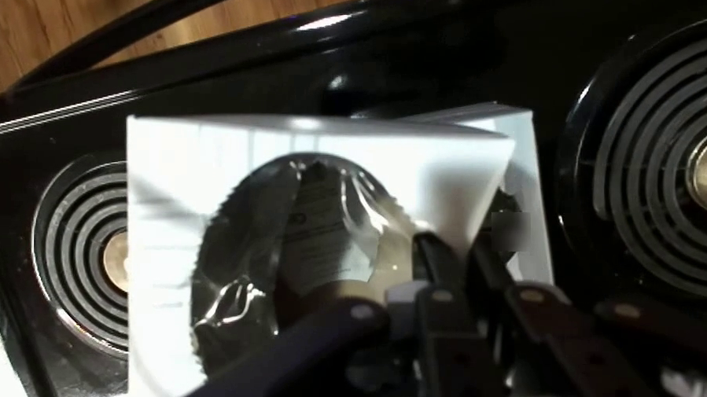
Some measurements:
Prompt: farther from camera: the point at (176,148) or the point at (425,293)?
Response: the point at (176,148)

Prompt: How far is the point at (176,148) located from the point at (524,270) (centimetres)?
Response: around 20.6 cm

Prompt: Can you tell how far the point at (21,33) is from the camera (centimetres)?
Response: around 136.1 cm

